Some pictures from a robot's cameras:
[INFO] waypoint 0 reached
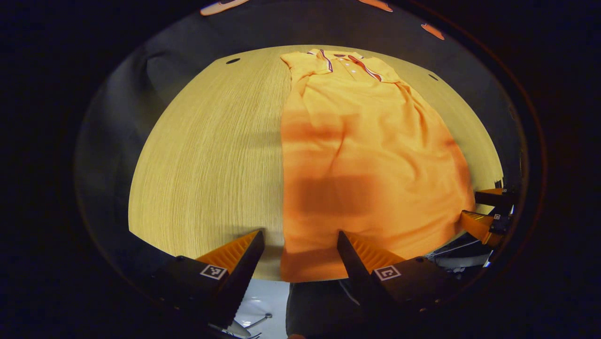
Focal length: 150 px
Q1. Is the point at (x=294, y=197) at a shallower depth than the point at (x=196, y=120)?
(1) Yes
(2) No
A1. (1) Yes

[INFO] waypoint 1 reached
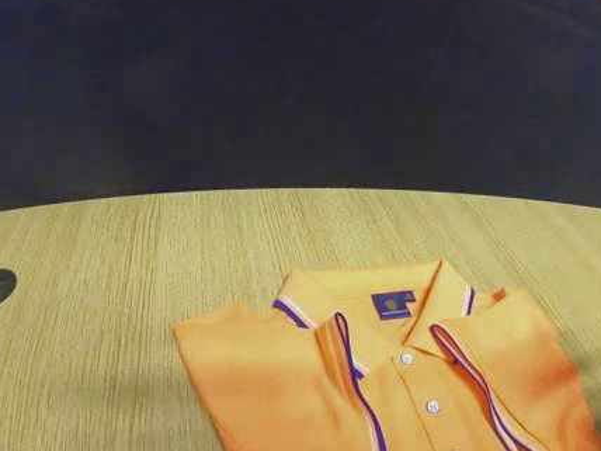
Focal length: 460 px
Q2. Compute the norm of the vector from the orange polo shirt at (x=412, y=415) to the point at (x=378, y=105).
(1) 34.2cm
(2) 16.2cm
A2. (1) 34.2cm

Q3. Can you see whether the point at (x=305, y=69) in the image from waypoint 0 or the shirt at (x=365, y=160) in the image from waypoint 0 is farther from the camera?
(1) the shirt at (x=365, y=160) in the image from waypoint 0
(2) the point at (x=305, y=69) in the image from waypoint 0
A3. (2) the point at (x=305, y=69) in the image from waypoint 0

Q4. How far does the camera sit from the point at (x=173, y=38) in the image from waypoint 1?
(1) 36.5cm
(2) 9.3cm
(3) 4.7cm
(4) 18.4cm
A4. (1) 36.5cm

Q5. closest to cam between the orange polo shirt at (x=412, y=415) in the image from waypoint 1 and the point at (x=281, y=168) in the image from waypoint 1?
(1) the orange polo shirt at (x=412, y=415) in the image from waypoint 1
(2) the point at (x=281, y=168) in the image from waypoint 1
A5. (1) the orange polo shirt at (x=412, y=415) in the image from waypoint 1

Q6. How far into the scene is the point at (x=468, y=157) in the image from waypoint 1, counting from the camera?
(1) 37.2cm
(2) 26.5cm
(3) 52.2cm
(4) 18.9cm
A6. (3) 52.2cm

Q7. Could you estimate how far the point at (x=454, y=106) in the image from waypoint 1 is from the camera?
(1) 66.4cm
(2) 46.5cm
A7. (2) 46.5cm

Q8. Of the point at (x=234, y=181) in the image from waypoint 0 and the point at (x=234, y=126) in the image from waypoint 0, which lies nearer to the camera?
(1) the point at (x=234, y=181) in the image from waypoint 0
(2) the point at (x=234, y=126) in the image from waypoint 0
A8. (1) the point at (x=234, y=181) in the image from waypoint 0

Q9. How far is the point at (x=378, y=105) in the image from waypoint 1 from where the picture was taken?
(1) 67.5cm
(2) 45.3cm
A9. (2) 45.3cm

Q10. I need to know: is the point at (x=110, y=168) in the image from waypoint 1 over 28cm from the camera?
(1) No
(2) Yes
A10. (2) Yes

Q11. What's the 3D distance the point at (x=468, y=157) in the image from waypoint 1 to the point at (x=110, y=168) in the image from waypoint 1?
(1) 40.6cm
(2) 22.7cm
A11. (1) 40.6cm

